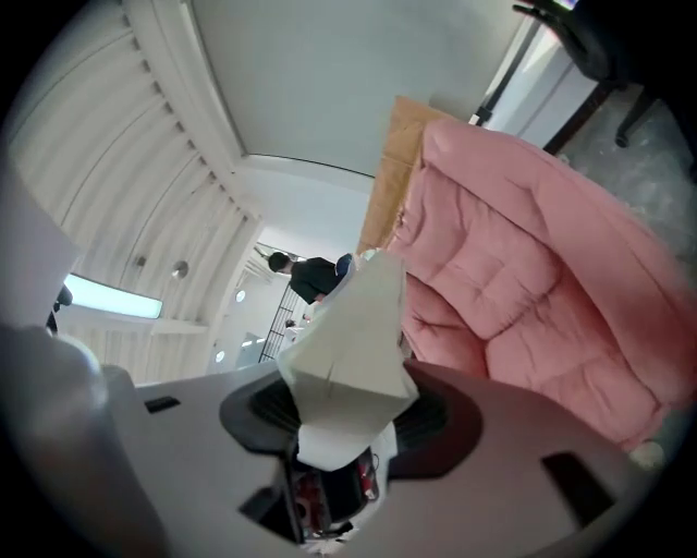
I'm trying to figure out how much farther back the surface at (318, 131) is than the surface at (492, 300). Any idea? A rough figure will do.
0.74 metres
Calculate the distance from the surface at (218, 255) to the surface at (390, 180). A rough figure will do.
2.47 metres
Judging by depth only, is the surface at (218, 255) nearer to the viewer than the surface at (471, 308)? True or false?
false
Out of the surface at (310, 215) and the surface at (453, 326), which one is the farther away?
the surface at (310, 215)
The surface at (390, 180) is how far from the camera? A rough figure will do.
1.13 metres
